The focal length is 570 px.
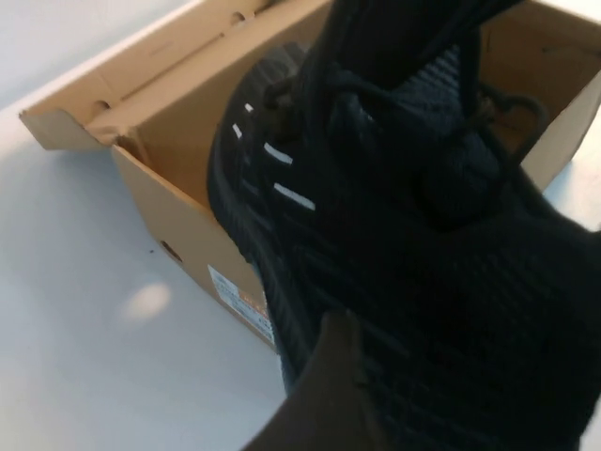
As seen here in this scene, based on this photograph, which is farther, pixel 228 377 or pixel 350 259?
pixel 228 377

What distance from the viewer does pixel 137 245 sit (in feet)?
1.586

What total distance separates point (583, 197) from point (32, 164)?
504mm

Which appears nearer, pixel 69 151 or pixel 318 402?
pixel 318 402

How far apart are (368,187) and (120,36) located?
0.563m

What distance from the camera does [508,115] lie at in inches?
20.56

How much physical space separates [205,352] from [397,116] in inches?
10.89

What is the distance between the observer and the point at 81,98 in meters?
0.493

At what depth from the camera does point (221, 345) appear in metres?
0.421

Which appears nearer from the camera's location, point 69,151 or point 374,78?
point 374,78

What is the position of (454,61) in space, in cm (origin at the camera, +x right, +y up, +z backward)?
(5.1, 5.7, -18.5)

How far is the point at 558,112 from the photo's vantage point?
1.569ft

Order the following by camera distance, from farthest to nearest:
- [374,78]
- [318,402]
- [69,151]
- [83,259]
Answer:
[69,151] → [83,259] → [374,78] → [318,402]

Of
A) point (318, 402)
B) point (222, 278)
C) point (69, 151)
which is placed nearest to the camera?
point (318, 402)

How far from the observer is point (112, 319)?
44.0 centimetres

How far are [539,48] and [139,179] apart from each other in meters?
0.328

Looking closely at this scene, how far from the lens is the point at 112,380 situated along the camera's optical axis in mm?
410

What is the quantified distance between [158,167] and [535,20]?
0.310 metres

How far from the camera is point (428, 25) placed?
6.65 inches

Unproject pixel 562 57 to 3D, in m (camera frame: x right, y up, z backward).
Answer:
(0.207, 0.141, -0.450)

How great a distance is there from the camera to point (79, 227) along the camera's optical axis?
0.500 meters

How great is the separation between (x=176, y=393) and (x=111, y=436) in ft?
0.161

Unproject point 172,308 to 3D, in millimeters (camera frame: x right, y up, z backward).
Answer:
(-97, -55, -444)
